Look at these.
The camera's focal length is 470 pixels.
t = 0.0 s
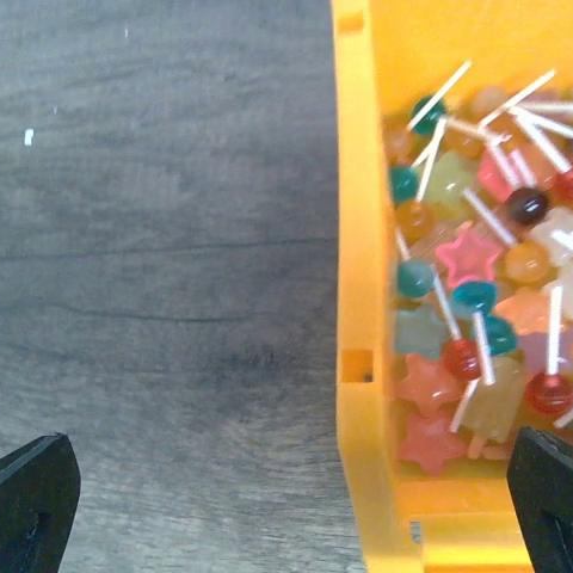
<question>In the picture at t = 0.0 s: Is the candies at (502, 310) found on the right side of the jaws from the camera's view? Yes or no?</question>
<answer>Yes</answer>
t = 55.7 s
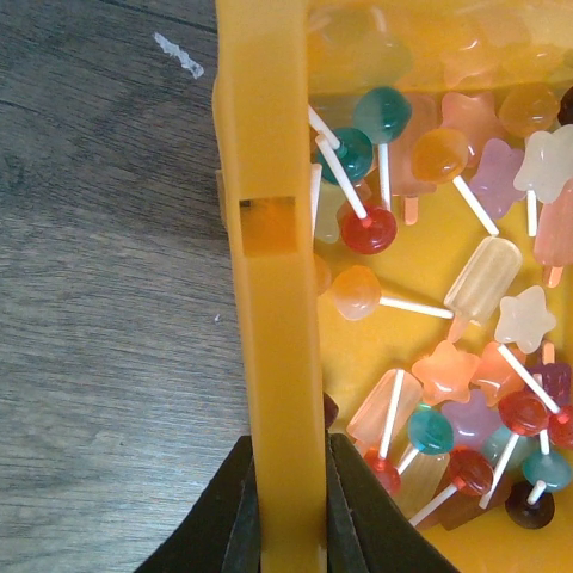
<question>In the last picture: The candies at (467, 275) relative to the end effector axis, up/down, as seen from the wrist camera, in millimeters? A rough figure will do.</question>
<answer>17 mm up</answer>
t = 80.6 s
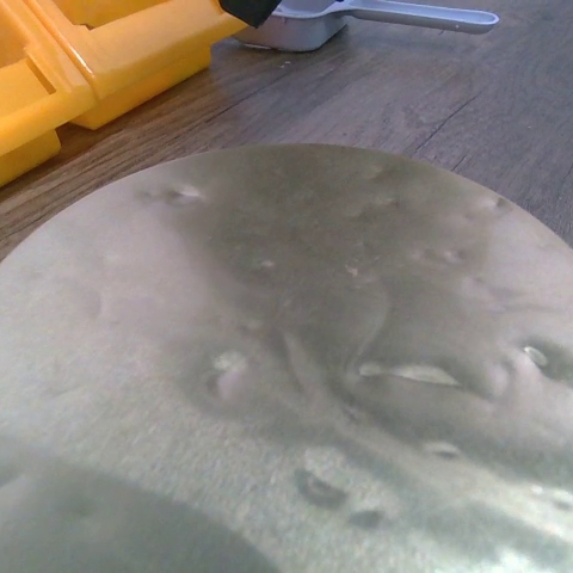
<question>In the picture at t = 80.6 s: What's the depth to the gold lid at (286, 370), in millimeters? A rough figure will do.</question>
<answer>50 mm</answer>
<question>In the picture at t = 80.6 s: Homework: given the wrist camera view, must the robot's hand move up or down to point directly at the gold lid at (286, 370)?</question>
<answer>Up</answer>
